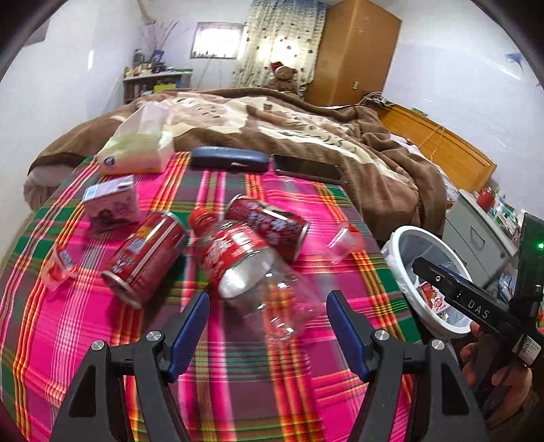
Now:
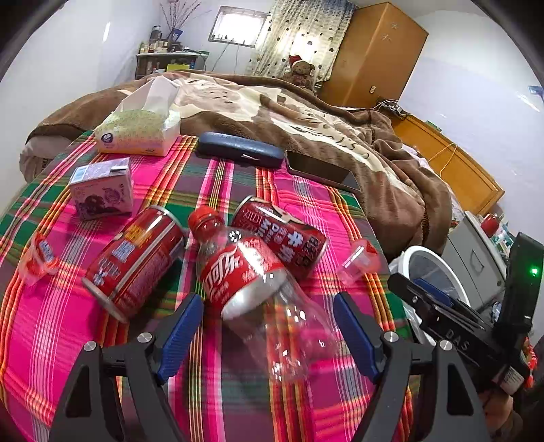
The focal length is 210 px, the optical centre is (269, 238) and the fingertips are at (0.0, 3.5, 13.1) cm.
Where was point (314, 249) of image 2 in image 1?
[296, 231]
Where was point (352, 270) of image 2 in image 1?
[339, 249]
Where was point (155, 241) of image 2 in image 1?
[162, 237]
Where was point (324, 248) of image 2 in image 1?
[305, 230]
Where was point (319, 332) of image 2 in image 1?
[310, 305]
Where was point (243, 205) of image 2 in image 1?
[232, 202]
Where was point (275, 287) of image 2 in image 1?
[267, 267]
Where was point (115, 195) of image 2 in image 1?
[123, 207]
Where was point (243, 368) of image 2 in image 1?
[244, 340]
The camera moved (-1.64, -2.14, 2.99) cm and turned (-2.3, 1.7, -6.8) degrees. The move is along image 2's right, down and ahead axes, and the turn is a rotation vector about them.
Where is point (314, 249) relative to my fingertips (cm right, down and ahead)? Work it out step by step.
Match in image 1: (296, 231)
Lens distortion: small
With the camera's turn undone = (296, 231) rotated by (2.3, -1.7, 6.8) degrees = (291, 225)
Shift in y = 225 − 249 = -24 px
Pixels from centre = 225 − 238 = -13 px
Depth = (focal length × move down − pixels from centre × move ahead) ÷ shift = (210 × (-2.14) − (-13) × 2.99) ÷ (-24) = (-449.4 − (-38.87)) ÷ (-24) = -410.53 ÷ (-24) = 17.1 cm
Right of the camera = (x − centre x) × depth ÷ focal length = (314 − 269) × 17.1 ÷ 210 = 3.7 cm
Down from the camera = (y − centre y) × depth ÷ focal length = (249 − 238) × 17.1 ÷ 210 = 0.9 cm
Offset = (right, down, depth) − fingertips = (3.7, 0.9, 17.1) − (0.0, 3.5, 13.1) = (3.7, -2.6, 4.0) cm
Between the fingers? no
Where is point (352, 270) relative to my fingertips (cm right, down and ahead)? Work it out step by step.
Match in image 1: (339, 249)
Lens distortion: too large to triangulate
Estimated depth ≈ 21.3 cm
Right of the camera ≈ 9.0 cm
Down from the camera ≈ 3.4 cm
Offset = (right, down, depth) − fingertips = (9.0, 3.4, 21.3) − (0.0, 3.5, 13.1) = (9.0, -0.1, 8.2) cm
Between the fingers? no
